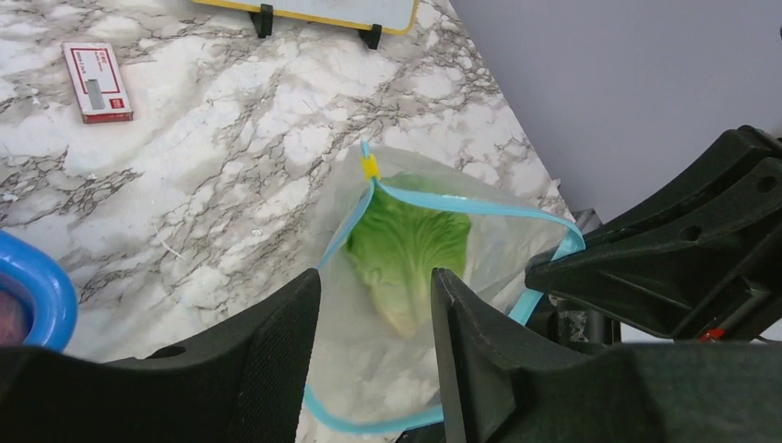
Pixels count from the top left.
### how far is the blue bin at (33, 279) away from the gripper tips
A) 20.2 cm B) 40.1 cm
A

